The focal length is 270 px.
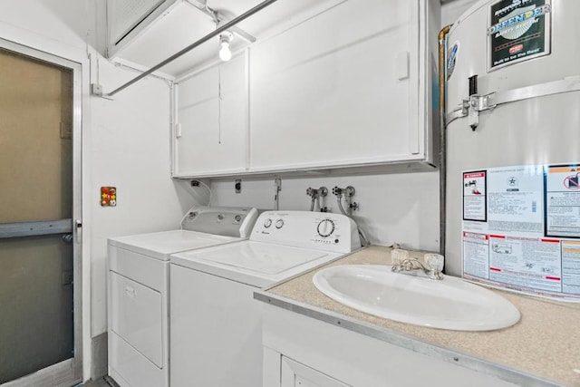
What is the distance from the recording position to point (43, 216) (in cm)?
175

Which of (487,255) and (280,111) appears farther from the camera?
(280,111)

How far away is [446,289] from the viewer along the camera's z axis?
914 millimetres

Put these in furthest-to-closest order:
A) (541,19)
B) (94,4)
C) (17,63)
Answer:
(94,4)
(17,63)
(541,19)

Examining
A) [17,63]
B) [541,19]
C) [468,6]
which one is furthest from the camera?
[17,63]

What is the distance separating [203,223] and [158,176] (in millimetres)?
608

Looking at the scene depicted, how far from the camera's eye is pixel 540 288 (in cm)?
81

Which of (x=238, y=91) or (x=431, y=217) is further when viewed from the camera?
(x=238, y=91)

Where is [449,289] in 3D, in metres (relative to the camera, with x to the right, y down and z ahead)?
(0.55, 0.33, 0.90)

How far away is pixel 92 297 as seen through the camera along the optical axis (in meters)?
1.93

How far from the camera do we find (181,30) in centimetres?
167

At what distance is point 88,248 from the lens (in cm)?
191

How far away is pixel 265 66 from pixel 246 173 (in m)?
0.71

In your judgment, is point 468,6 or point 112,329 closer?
point 468,6

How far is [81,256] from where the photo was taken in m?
1.88

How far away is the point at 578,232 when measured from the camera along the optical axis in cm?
76

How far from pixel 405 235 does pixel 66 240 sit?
7.40 ft

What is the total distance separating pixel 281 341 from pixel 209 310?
535 millimetres

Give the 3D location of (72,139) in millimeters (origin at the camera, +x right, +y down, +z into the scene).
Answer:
(-1527, -383, 1866)

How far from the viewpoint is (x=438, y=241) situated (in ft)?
4.83

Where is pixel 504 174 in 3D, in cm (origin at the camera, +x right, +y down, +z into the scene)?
(71, -6, 88)

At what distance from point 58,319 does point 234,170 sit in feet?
5.19

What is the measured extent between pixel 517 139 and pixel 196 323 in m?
1.51
